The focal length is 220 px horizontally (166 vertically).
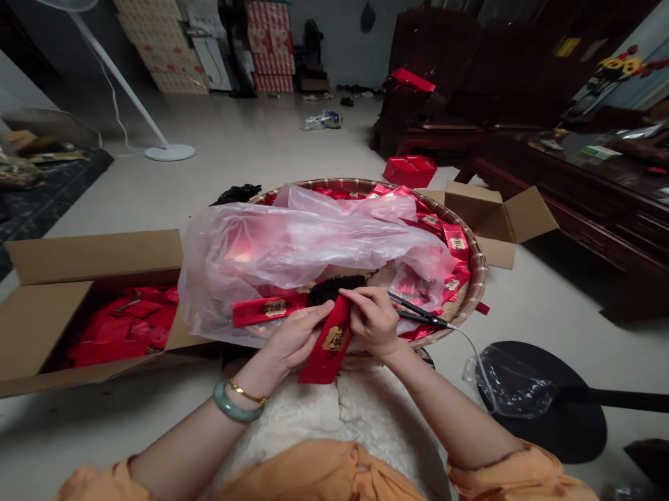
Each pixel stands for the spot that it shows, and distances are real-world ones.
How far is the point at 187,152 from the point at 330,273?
2000mm

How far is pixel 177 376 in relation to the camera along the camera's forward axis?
0.688 m

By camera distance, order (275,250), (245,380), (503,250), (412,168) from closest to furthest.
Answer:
1. (245,380)
2. (275,250)
3. (503,250)
4. (412,168)

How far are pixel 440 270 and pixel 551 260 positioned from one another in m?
1.158

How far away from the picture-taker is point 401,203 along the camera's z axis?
0.551m

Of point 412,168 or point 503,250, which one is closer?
point 503,250

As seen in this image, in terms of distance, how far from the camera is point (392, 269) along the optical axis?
1.736 feet

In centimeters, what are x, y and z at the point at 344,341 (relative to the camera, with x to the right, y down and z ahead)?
(1.4, 16.8, 30.1)

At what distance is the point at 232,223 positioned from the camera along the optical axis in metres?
0.333

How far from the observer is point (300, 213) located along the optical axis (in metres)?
0.333

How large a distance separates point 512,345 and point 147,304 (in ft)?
4.119

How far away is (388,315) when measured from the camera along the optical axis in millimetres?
278

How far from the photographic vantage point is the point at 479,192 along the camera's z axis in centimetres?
107.2

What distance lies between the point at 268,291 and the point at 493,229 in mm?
1038

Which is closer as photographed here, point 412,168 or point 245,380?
point 245,380

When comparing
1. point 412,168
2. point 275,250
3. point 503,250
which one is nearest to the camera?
point 275,250

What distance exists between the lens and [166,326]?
629 millimetres

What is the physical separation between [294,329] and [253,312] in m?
0.161

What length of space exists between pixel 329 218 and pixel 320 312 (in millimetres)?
195

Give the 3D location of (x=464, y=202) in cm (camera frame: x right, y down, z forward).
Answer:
(64.2, -31.9, 103.7)

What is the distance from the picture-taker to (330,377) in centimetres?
29.1

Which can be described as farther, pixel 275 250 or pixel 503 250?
pixel 503 250

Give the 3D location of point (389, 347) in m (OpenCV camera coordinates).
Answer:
(0.075, 0.174, 0.289)
